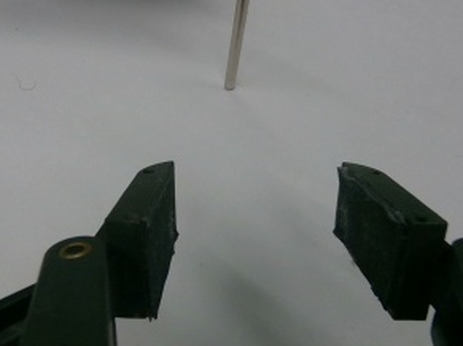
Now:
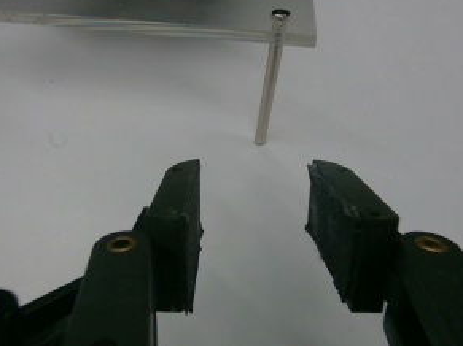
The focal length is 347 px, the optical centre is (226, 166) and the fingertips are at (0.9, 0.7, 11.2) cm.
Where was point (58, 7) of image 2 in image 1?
out of view
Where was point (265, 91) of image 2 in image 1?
[235, 34]
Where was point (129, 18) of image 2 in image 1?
out of view
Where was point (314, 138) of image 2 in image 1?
[283, 86]
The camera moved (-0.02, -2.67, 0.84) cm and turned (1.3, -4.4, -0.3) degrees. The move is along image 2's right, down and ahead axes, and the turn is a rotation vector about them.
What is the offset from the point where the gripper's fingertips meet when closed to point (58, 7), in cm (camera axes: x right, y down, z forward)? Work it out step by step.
In image 1: out of view, so can't triangulate
Depth ≈ 14.7 cm
Right of the camera = (x − centre x) × depth / focal length = (58 − 226) × 14.7 / 347 = -7.1 cm
Down from the camera = (y − centre y) × depth / focal length = (7 − 166) × 14.7 / 347 = -6.7 cm
Offset = (right, down, depth) − fingertips = (-7.1, -6.7, 14.7) − (0.9, 0.7, 11.2) = (-8.0, -7.4, 3.5) cm
Between the fingers? no
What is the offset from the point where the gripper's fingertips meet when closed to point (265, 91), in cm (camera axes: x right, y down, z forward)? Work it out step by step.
In image 1: (235, 34)
Lens distortion: small
Without the rotation = (235, 34) rotated by (-1.3, 4.4, 0.3) degrees = (262, 42)
Shift in y = 42 − 91 = -49 px
Pixels from centre = 42 − 166 = -124 px
Depth = (focal length × move down − pixels from centre × move ahead) / shift = (347 × (-2.67) − (-124) × 0.84) / (-49) = (-926.49 − (-104.16)) / (-49) = -822.33 / (-49) = 16.8 cm
Right of the camera = (x − centre x) × depth / focal length = (265 − 226) × 16.8 / 347 = 1.9 cm
Down from the camera = (y − centre y) × depth / focal length = (91 − 166) × 16.8 / 347 = -3.6 cm
Offset = (right, down, depth) − fingertips = (1.9, -3.6, 16.8) − (0.9, 0.7, 11.2) = (1.0, -4.3, 5.6) cm
Between the fingers? no
